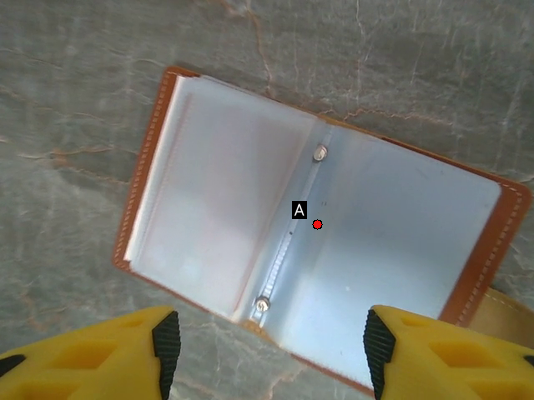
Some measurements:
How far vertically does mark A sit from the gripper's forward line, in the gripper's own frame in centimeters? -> up 0.3
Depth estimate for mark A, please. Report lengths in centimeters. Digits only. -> 13.5
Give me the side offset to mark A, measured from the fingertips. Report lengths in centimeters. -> right 1.9
